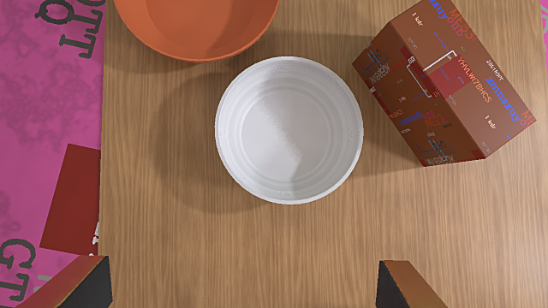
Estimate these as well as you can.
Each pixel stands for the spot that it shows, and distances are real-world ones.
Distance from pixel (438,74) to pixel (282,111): 129 mm
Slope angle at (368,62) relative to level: 90°
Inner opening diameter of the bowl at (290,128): 114 mm
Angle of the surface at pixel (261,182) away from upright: 43°
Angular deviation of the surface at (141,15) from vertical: 48°
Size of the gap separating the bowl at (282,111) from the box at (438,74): 32 mm
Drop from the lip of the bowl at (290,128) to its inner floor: 32 mm
